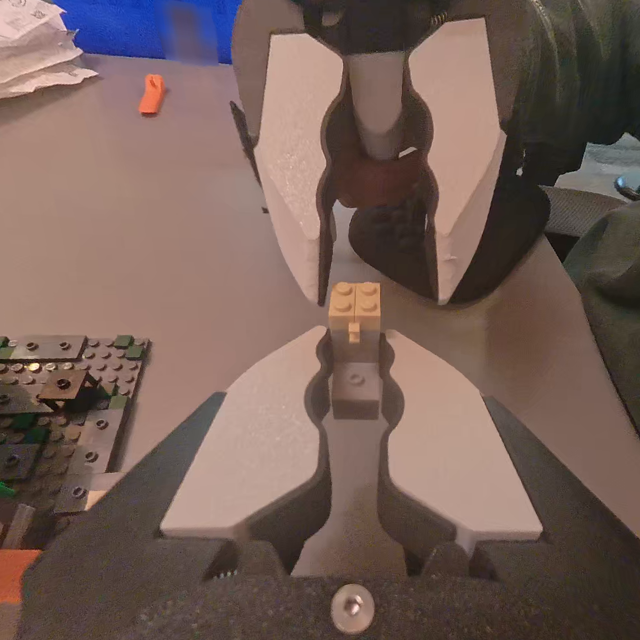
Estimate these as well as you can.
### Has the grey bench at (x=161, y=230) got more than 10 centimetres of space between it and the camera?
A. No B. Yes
B

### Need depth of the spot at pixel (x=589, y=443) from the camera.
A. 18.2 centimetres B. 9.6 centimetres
A

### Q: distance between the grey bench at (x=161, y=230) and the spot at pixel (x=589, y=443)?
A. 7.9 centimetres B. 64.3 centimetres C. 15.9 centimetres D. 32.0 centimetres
D

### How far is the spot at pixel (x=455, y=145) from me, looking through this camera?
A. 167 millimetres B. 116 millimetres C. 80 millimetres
B

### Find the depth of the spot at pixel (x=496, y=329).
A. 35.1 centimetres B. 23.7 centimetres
B

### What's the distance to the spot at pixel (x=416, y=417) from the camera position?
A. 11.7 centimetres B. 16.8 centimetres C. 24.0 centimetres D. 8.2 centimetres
D

